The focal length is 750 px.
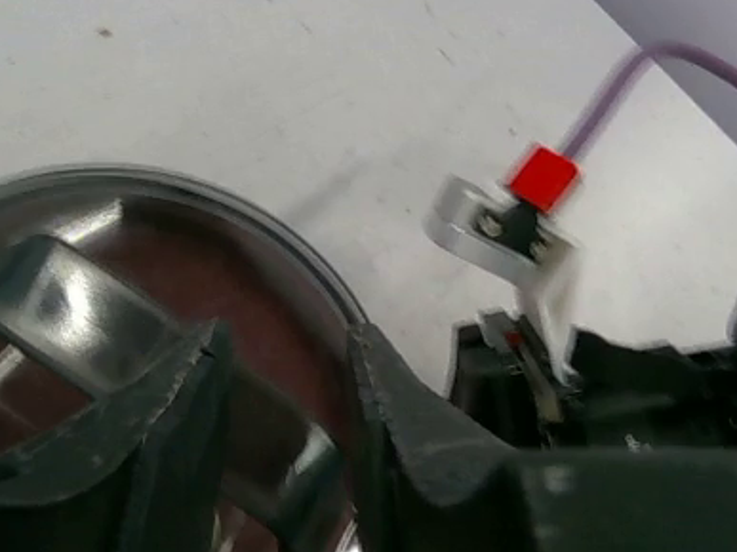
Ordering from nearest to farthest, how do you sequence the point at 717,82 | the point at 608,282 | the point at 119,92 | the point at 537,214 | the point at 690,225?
the point at 537,214, the point at 119,92, the point at 608,282, the point at 690,225, the point at 717,82

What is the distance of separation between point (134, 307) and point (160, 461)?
0.07 meters

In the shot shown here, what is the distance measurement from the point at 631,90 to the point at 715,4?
0.370ft

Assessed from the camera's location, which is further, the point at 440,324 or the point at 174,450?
the point at 440,324

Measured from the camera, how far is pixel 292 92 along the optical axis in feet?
1.45

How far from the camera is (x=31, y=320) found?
137 mm

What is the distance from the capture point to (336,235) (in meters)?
0.41

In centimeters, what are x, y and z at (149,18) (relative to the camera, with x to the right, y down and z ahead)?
(-12.7, -15.0, 42.1)

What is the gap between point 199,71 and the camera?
420 mm

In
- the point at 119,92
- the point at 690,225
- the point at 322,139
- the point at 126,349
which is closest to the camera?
the point at 126,349

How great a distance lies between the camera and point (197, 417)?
0.10m

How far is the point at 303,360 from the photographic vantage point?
0.21 m

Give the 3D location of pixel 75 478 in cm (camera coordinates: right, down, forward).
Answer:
(-2.9, 2.0, 7.1)

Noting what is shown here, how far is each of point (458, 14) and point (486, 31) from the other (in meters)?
0.02

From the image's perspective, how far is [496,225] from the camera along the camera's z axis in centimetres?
26.1

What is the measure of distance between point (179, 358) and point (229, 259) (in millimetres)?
98

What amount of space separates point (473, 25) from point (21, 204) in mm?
429

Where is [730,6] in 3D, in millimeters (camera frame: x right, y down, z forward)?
(290, -217, 612)

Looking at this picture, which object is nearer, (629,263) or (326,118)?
(326,118)

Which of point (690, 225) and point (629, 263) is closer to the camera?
point (629, 263)

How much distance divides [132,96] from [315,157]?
0.11m

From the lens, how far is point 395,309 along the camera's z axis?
15.98 inches

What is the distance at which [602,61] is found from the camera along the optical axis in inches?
23.29
